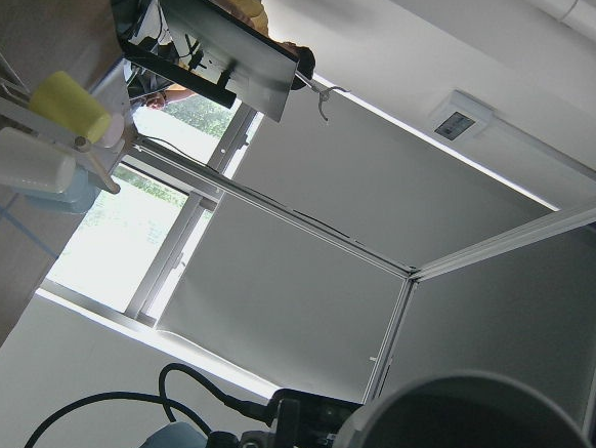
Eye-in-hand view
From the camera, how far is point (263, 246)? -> Around 8.4 ft.
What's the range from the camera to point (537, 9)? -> Around 7.4 ft.
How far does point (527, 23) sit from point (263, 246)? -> Around 5.6 ft.
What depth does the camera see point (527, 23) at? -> Around 7.4 ft.
